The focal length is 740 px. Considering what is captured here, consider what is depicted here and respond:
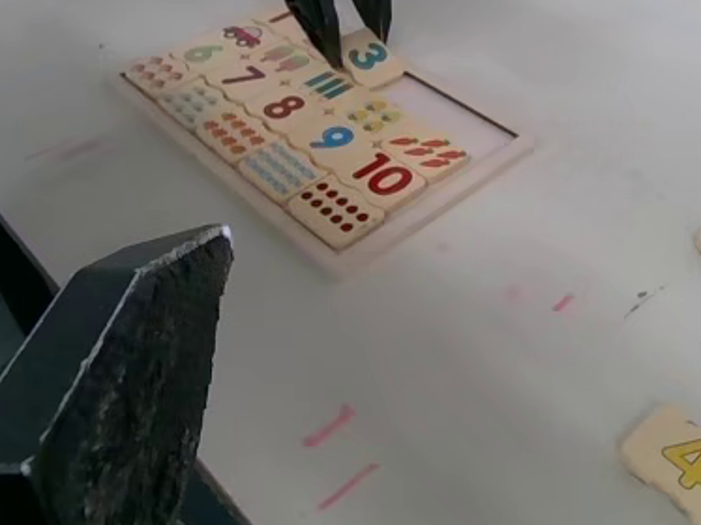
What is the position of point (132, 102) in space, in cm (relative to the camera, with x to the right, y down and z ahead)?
(-11.2, -8.3, 37.9)

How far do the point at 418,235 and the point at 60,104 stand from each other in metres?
0.21

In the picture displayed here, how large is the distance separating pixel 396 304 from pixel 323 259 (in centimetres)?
3.7

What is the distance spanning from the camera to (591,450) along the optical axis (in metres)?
0.23

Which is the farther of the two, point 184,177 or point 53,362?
point 184,177

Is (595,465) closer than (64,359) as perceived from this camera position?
No

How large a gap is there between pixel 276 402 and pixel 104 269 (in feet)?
0.60

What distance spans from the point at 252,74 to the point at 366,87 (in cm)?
6.3

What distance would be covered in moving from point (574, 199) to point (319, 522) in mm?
173

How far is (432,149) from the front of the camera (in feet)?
1.10

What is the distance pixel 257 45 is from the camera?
0.40 meters

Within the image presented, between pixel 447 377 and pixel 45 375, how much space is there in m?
0.20

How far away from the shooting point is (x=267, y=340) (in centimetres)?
27.1

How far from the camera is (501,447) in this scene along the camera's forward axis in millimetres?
235

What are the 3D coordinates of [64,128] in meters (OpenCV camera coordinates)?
(-0.142, -0.067, 0.370)

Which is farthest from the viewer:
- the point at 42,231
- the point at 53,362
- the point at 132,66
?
the point at 132,66

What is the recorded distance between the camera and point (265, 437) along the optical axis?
0.24 metres

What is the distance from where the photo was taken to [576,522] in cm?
21.7

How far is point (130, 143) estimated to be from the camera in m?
0.36

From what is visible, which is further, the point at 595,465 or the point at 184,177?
the point at 184,177

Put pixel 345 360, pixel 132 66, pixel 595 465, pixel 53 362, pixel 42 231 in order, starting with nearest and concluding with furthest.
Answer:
1. pixel 53 362
2. pixel 595 465
3. pixel 345 360
4. pixel 42 231
5. pixel 132 66

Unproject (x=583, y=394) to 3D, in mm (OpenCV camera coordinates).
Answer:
(79, 45, 246)

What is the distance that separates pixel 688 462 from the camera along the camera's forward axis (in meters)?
0.23
